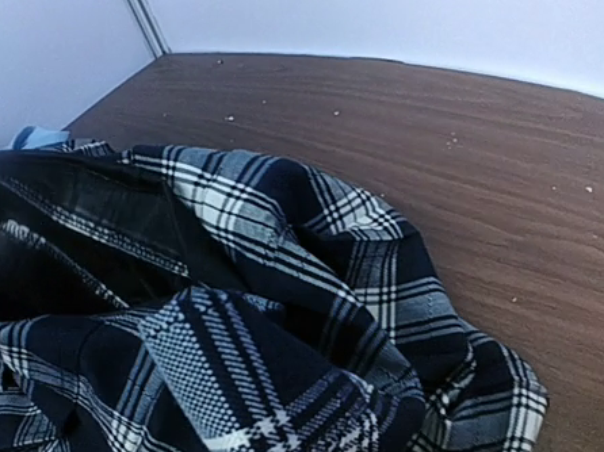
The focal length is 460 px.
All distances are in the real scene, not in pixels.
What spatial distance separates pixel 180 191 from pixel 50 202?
8.4cm

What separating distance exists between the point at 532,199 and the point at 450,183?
0.240 feet

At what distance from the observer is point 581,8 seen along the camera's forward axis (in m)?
0.397

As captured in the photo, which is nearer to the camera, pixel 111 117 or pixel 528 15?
pixel 528 15

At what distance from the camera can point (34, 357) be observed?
0.223 metres

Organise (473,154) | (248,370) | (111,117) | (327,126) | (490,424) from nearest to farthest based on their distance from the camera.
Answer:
(248,370)
(490,424)
(473,154)
(327,126)
(111,117)

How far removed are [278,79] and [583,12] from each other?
1.315 ft

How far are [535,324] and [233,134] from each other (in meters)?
0.389

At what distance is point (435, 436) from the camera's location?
21.8 centimetres

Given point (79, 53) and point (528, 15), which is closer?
point (528, 15)

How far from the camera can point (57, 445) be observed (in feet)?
0.844

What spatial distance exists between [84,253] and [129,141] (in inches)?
14.68

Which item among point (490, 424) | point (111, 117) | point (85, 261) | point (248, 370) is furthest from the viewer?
point (111, 117)

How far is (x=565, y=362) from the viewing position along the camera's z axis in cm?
24.6

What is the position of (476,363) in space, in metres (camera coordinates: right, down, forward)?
(0.099, 0.075, 0.238)

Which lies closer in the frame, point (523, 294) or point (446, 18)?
point (523, 294)

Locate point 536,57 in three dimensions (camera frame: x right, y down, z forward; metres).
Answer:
(0.279, -0.201, 0.473)

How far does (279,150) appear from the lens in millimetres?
480

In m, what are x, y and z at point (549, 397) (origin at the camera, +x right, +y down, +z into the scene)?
(0.149, 0.098, 0.233)

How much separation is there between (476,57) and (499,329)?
1.264ft

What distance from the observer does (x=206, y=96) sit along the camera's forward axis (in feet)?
2.082

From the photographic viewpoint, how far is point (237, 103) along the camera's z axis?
23.28 inches

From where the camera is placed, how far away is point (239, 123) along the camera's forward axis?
1.796ft
